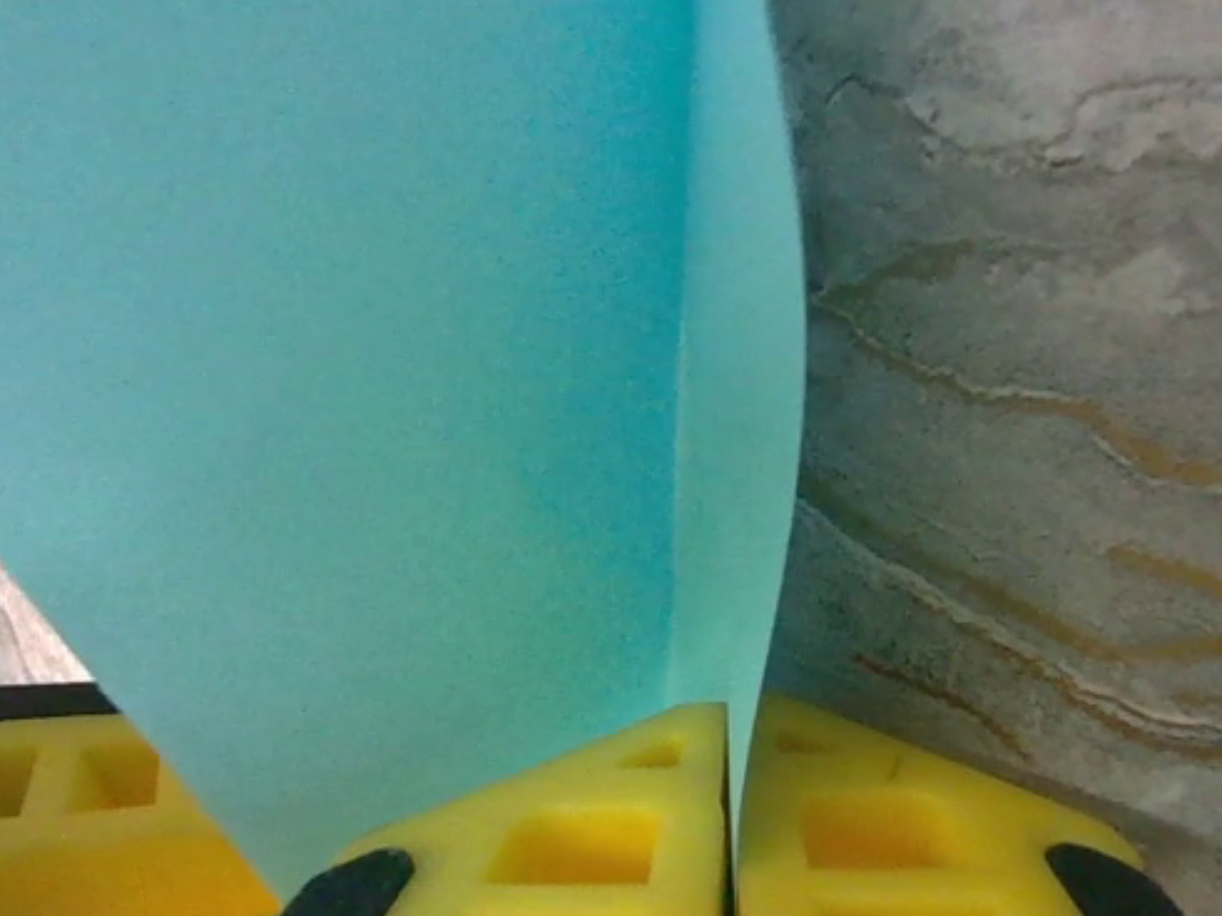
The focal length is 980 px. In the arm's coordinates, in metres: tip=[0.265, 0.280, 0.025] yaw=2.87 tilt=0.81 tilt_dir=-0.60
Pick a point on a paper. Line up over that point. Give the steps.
Paper: pixel (359, 232)
Going straight down, the gripper lands at: (795, 707)
Gap right in the image ≈ -0.022 m
Gap up in the image ≈ 0.049 m
Image right, in the arm's axes = (cos(yaw), sin(yaw)) = (cos(2.87), sin(2.87)) = (-0.963, 0.268)
Image up, in the arm's axes = (-sin(yaw), cos(yaw)) = (-0.268, -0.963)
Move = gap right × image right + gap up × image up = -0.022 × (-0.963, 0.268) + 0.049 × (-0.268, -0.963) = (0.008, -0.053) m
Goal = tip + move = (0.265, 0.280) + (0.008, -0.053) = (0.273, 0.227) m
Length of the move = √(0.008² + (-0.053)²) = 0.054 m
Lined up before the move (within 0.02 m)? 0.054 ≥ 0.02, so no
